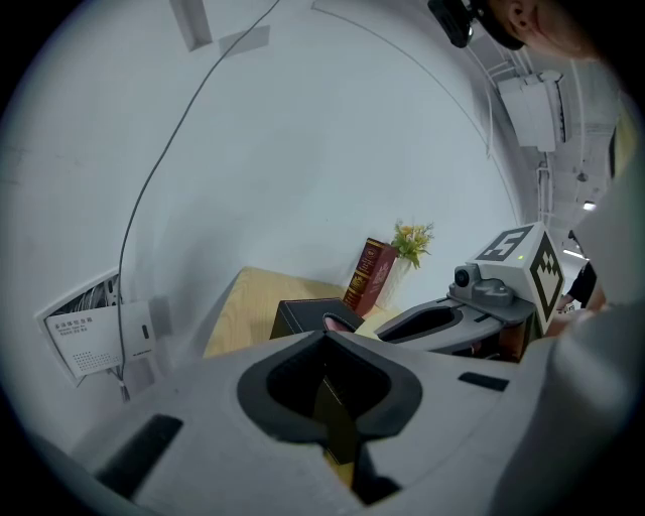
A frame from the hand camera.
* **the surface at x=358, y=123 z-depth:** 18 inches
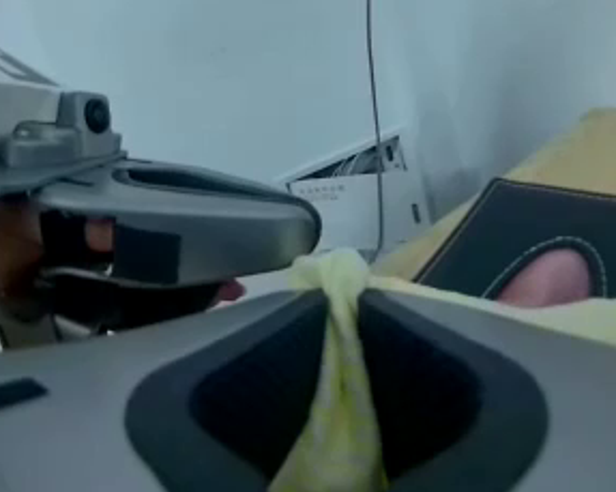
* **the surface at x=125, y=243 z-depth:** 4 inches
